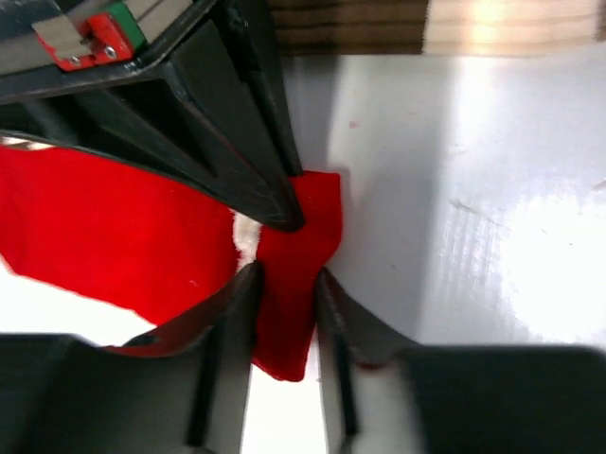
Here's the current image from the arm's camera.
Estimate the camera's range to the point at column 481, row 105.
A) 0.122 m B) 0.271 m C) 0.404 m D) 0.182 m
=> A
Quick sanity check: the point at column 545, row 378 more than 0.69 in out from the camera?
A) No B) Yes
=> B
